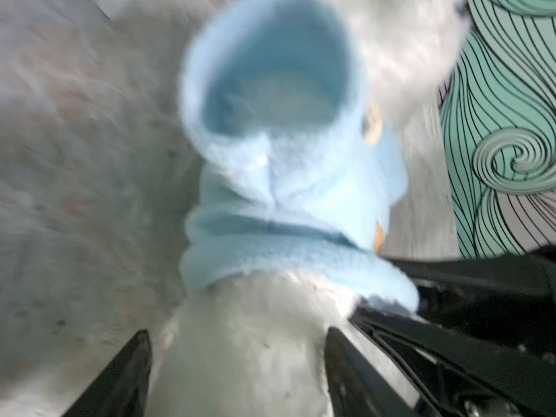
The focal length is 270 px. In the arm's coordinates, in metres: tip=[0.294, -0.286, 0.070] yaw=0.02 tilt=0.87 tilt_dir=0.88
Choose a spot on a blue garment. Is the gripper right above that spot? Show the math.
Blue garment: at (329, 207)
Spot straight below the gripper: (161, 304)
Error right in the picture ≈ 0.025 m
Error up in the picture ≈ 0.043 m
Picture right, in the arm's axes = (cos(yaw), sin(yaw)) = (cos(0.02), sin(0.02)) = (1.000, 0.020)
Picture up, in the arm's axes = (-sin(yaw), cos(yaw)) = (-0.020, 1.000)
Move = error right × picture right + error up × picture up = 0.025 × (1.000, 0.020) + 0.043 × (-0.020, 1.000) = (0.024, 0.043) m
New position = tip + move = (0.294, -0.286) + (0.024, 0.043) = (0.318, -0.243) m
Length of the move = √(0.024² + 0.043²) = 0.049 m
Lined up (within 0.02 m)? 0.049 ≥ 0.02, so no
